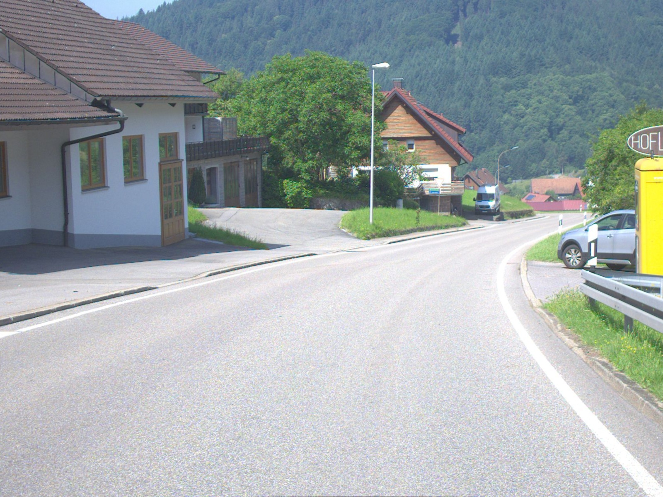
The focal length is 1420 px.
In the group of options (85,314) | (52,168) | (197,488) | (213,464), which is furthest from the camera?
(52,168)

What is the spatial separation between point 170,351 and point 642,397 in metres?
5.92

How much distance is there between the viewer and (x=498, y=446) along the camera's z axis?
958cm

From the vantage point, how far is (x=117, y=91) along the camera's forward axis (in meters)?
39.6

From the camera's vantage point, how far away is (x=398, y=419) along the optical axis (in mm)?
10660

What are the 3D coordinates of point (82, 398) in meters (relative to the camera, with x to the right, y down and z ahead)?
(-2.06, 1.23, 11.80)

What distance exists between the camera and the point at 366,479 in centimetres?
832

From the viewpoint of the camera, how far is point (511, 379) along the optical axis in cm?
1334

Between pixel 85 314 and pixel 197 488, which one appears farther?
pixel 85 314

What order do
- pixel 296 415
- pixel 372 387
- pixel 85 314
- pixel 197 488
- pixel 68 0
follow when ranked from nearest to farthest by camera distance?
pixel 197 488 < pixel 296 415 < pixel 372 387 < pixel 85 314 < pixel 68 0

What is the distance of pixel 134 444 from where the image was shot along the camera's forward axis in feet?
31.3

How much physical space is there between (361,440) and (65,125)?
25.4 m

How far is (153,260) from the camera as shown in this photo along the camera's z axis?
123 feet

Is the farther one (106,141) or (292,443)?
(106,141)

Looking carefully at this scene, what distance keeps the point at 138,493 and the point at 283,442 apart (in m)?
1.92

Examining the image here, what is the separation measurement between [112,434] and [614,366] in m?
5.79

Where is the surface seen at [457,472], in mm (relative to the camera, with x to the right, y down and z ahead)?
(766, 1355, 8628)

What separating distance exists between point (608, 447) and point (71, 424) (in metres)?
3.83

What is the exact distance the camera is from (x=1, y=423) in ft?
34.0

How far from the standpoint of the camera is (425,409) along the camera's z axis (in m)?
11.3

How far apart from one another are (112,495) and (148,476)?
0.72 meters

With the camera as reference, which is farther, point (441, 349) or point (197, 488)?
point (441, 349)

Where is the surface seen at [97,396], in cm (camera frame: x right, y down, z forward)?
(-195, 122, 1189)
